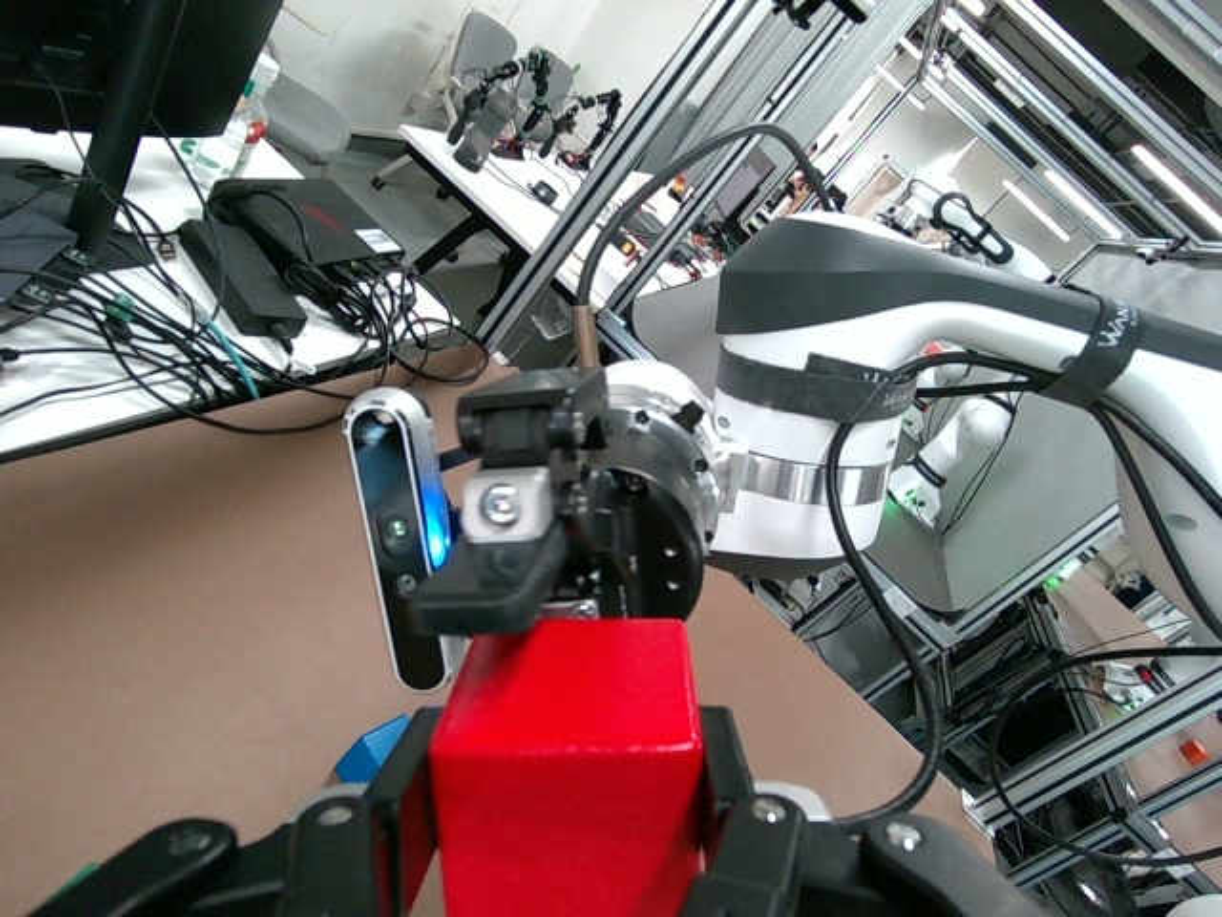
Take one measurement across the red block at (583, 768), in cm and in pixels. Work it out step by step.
Physical size ≈ 4.6 cm
Edge pixels: (432, 768), (701, 768)
Apparent size = 701 − 432 = 269 px
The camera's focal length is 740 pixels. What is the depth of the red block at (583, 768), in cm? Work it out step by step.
Distance from the camera = focal length × physical size / apparent size = 740 × 4.6 / 269 = 12.7 cm
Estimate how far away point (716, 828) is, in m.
0.120
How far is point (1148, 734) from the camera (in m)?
1.247
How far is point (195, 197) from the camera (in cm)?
106.9
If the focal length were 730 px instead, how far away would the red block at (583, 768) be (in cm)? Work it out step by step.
Distance from the camera = focal length × physical size / apparent size = 730 × 4.6 / 269 = 12.5 cm
